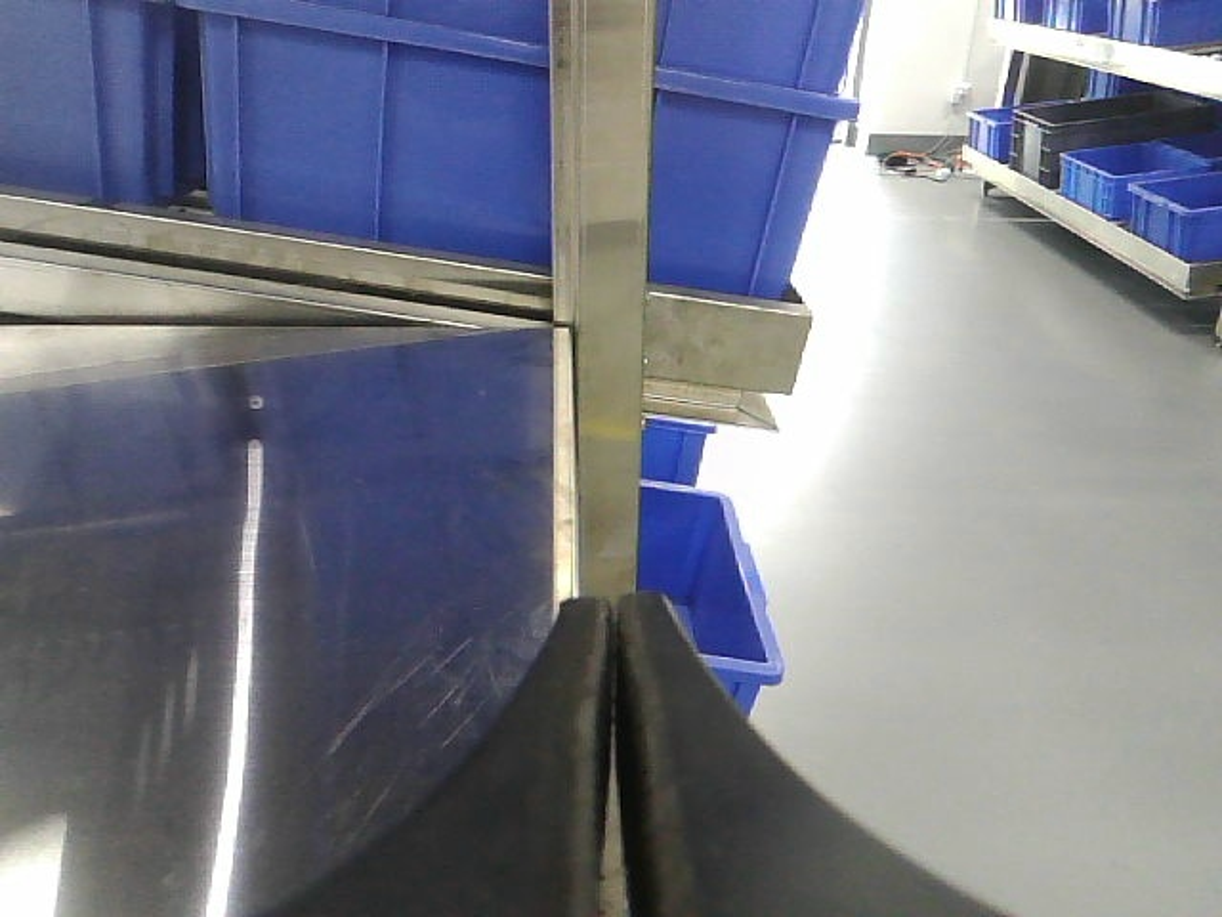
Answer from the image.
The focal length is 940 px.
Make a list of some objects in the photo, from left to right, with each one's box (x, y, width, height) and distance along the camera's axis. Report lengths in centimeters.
blue plastic bin: [0, 0, 174, 203]; 67.8 cm
metal shelving rack: [0, 0, 810, 598]; 66.6 cm
blue plastic bin: [181, 0, 680, 298]; 68.8 cm
blue plastic bin: [638, 481, 147, 232]; 130.6 cm

